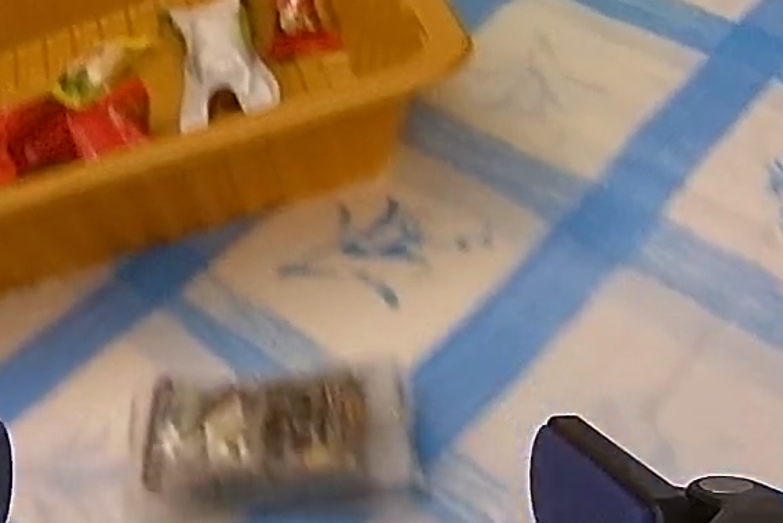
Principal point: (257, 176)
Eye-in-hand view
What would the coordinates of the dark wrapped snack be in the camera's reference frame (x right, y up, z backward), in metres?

[0.001, -0.071, -0.291]

